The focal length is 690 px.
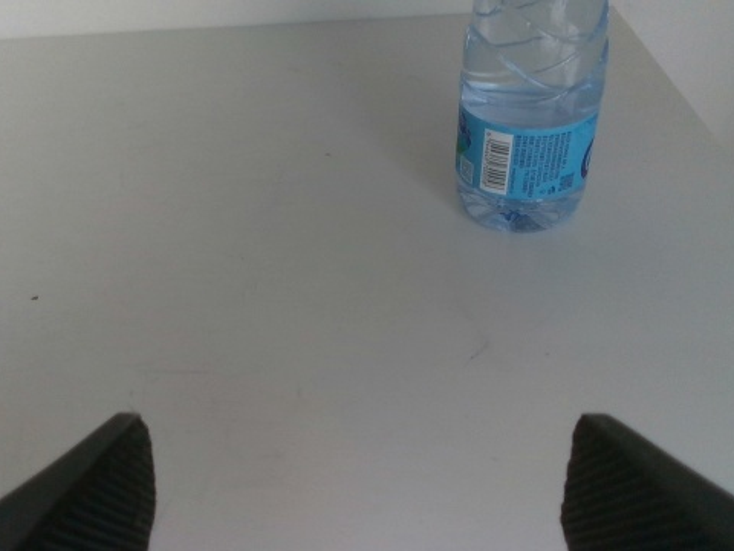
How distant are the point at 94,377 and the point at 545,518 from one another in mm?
187

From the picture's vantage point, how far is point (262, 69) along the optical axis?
0.52m

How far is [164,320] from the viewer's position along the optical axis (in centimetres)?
31.4

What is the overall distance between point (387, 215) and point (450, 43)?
0.762ft

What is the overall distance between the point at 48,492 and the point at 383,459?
18.1 cm

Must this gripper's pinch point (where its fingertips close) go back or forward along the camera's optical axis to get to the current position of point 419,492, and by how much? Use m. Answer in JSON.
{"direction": "forward", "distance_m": 0.126}

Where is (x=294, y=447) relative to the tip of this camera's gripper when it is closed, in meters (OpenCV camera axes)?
(-0.026, 0.032, 0.141)

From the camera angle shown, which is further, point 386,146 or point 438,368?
point 386,146

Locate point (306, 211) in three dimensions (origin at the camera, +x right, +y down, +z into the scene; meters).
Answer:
(-0.033, -0.035, 0.379)

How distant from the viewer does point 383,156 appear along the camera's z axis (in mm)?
421

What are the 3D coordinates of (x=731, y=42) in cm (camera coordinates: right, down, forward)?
(30.5, -19.6, 60.8)

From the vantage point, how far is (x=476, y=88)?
31.9cm

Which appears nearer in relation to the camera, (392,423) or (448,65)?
(392,423)

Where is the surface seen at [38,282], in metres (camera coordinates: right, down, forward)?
(-0.165, 0.003, 0.337)

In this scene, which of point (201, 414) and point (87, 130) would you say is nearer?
point (201, 414)

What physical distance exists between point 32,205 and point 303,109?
0.612ft

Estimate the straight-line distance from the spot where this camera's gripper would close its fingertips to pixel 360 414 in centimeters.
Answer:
15.4

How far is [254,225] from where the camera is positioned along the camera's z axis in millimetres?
369

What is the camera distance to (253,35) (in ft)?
1.90

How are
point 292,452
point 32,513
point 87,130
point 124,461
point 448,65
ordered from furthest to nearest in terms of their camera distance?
point 448,65, point 87,130, point 292,452, point 124,461, point 32,513

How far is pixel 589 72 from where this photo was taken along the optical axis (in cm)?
31.1

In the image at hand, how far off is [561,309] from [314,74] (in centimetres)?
28.7

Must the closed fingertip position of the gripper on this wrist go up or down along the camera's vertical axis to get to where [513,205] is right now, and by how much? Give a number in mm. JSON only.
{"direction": "up", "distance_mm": 66}

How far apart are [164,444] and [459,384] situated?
4.68 inches

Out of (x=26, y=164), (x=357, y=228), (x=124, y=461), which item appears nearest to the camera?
(x=124, y=461)

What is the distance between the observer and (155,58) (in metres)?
0.55

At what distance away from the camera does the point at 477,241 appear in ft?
1.17
